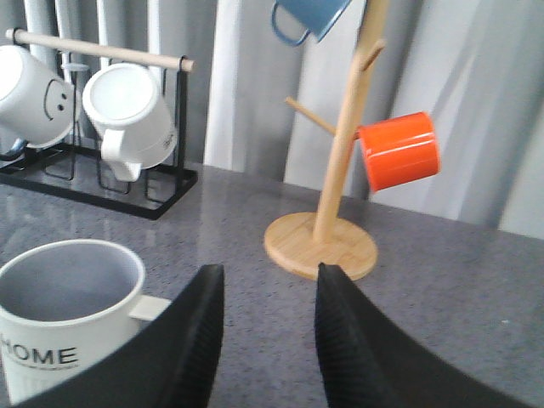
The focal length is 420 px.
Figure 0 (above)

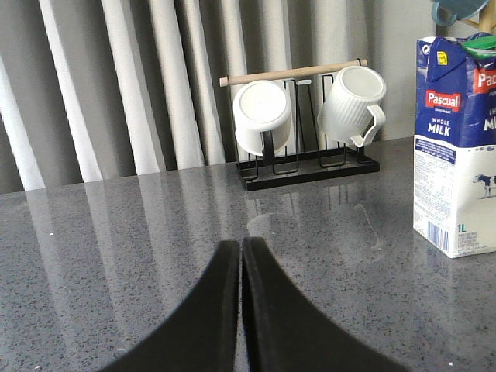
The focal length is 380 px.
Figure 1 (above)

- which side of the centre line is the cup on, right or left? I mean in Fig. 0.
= left
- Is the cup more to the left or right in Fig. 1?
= right
